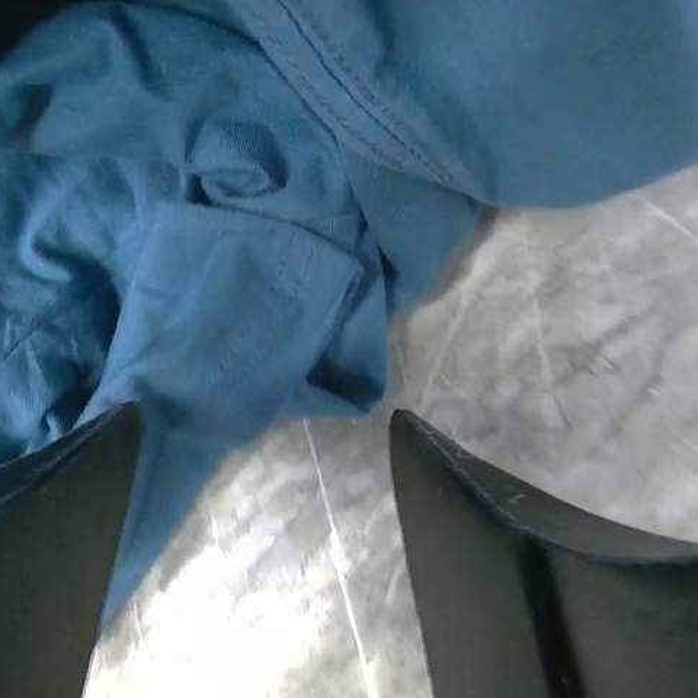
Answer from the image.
Query: how much to nudge the hand left or right for the clothing
(in millimeters) Answer in JSON. Count right as positive.
Result: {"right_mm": -25}
